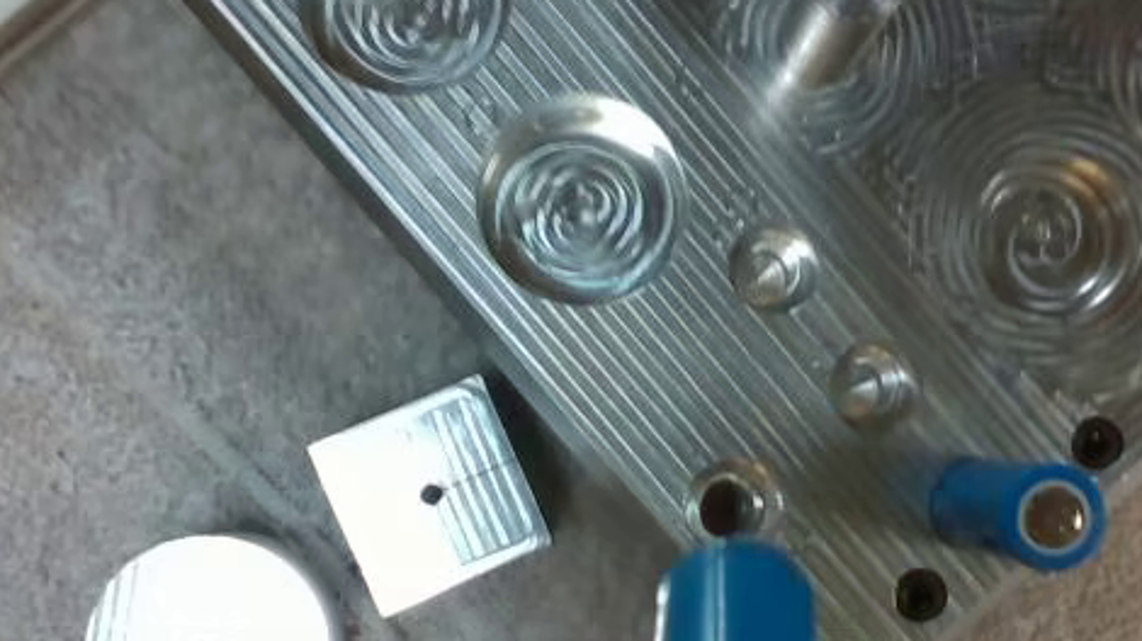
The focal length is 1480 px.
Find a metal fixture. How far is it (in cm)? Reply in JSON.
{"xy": [423, 481], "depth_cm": 31.1}
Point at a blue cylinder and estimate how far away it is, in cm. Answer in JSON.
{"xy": [1038, 513], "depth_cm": 24.6}
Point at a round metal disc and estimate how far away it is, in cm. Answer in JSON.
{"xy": [212, 639], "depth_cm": 31.0}
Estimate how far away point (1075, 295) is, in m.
0.291
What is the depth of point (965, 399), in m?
0.290
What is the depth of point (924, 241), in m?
0.289
